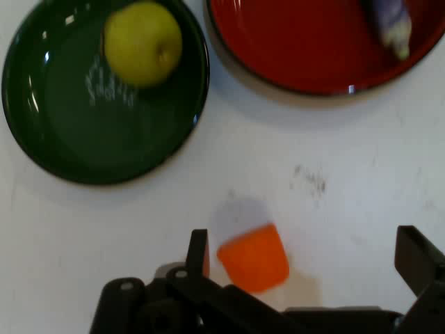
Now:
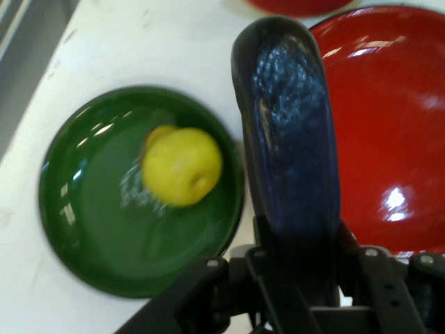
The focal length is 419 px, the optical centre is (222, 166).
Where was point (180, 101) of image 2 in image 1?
out of view
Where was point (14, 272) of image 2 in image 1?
out of view
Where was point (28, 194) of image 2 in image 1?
out of view
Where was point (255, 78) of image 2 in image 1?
out of view
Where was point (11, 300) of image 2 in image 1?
out of view
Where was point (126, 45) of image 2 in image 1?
out of view
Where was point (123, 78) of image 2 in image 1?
out of view
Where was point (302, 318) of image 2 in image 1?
on the gripper
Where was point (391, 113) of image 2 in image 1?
out of view
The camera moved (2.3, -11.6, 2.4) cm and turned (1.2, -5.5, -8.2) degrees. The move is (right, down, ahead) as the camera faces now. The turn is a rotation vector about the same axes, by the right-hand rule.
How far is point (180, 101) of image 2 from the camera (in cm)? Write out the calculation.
Same point in image 1: out of view, so can't triangulate
Depth by eye ≈ 44.7 cm
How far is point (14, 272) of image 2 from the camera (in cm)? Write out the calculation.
Same point in image 1: out of view, so can't triangulate
Depth by eye ≈ 46.4 cm
